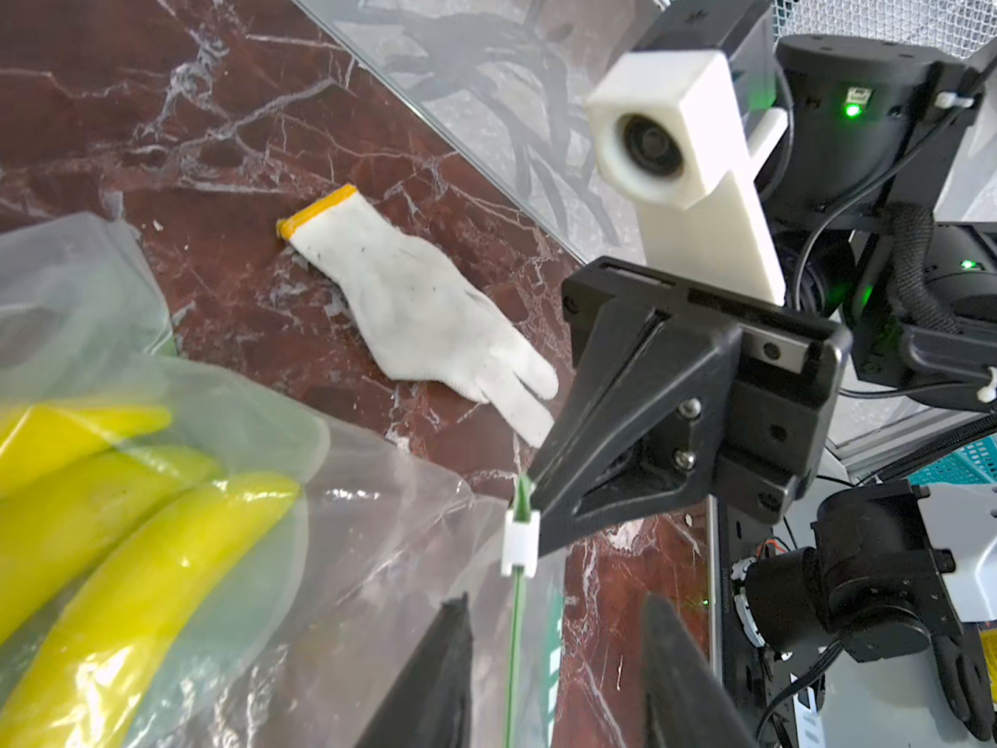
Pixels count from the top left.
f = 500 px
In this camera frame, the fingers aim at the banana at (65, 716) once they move down.
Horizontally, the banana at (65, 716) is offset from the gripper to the left.
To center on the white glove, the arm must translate left.
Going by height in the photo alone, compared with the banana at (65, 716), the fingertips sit higher.
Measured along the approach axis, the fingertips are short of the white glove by 22.9 cm.
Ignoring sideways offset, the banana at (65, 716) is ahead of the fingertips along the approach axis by 1.9 cm.
